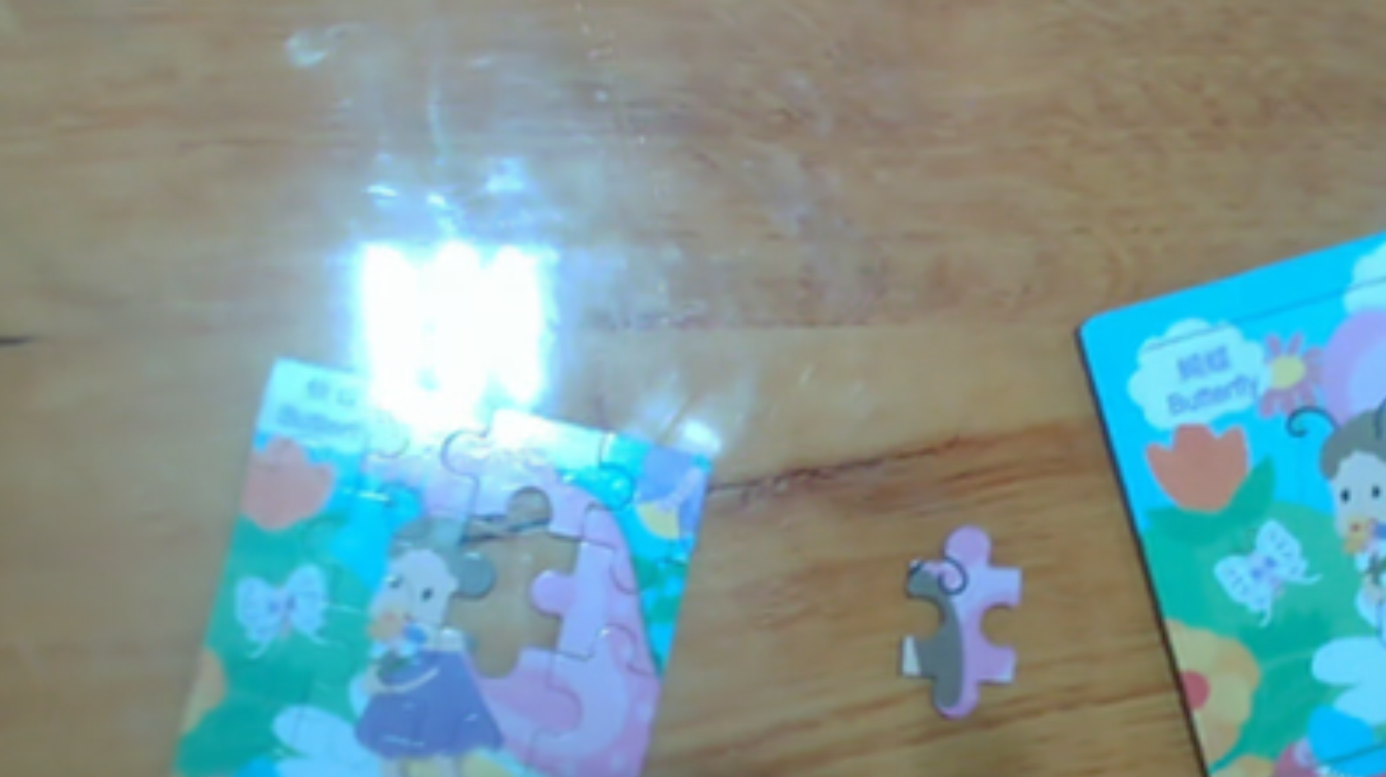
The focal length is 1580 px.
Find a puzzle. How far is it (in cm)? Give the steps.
Pixel: (355, 740)
Edges: (226, 581), (659, 679)
Span in pixels = √((659 - 226)² + (679 - 581)²) = 444 px
Actual span ≈ 11.8 cm
Distance = focal length · actual span / span in pixels = 1580 · 11.8 / 444 = 42.0 cm
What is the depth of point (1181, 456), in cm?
43.7
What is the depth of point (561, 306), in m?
0.43
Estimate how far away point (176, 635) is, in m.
0.42
